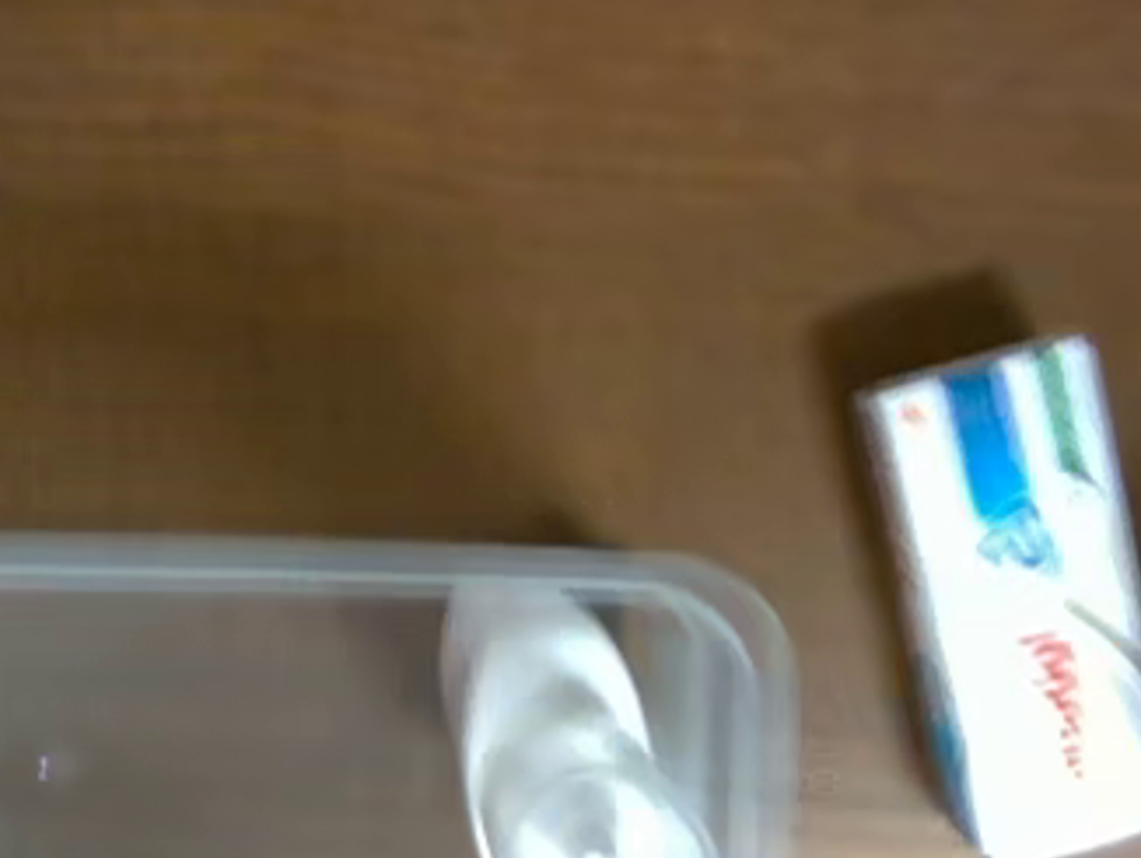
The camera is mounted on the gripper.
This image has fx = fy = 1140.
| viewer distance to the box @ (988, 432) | 0.268 metres |
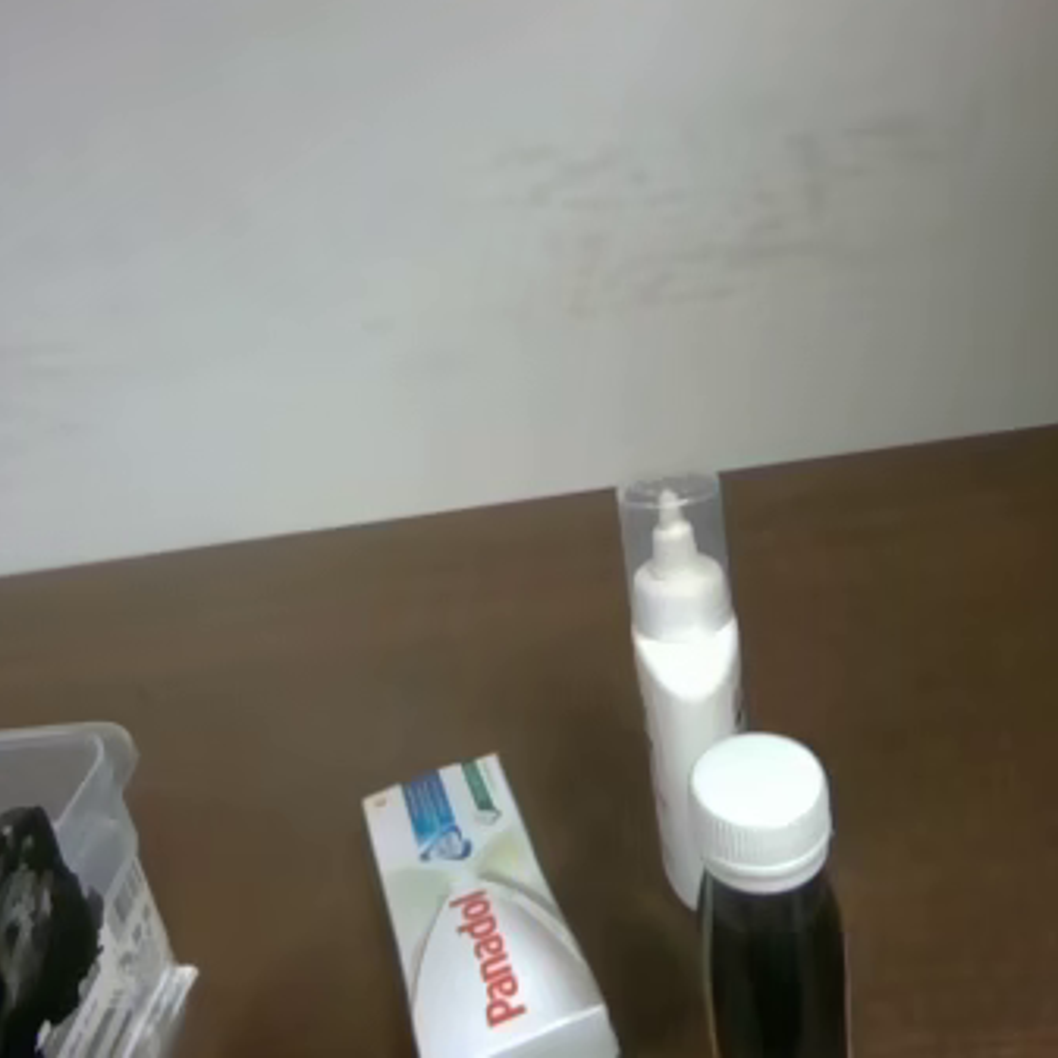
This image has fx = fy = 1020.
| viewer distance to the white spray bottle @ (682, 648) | 0.291 metres |
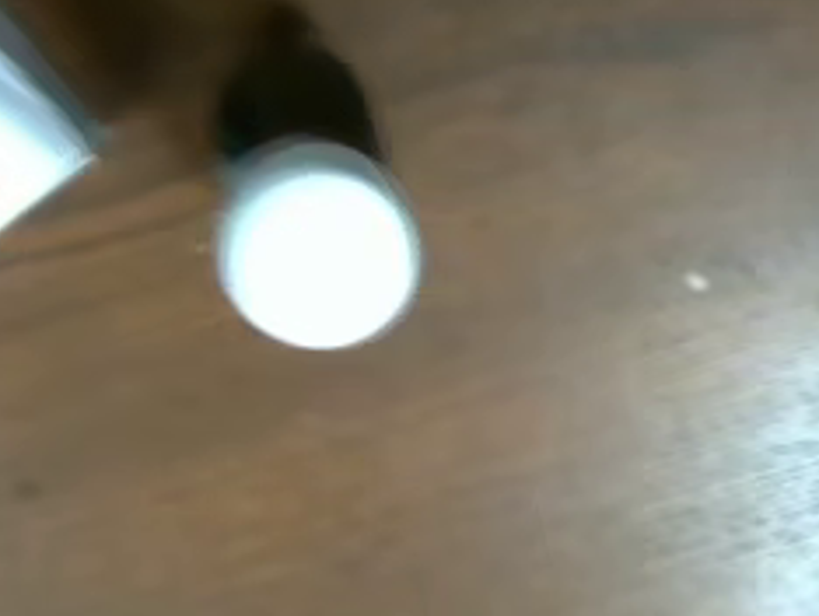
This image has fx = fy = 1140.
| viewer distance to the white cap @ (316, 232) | 0.171 metres |
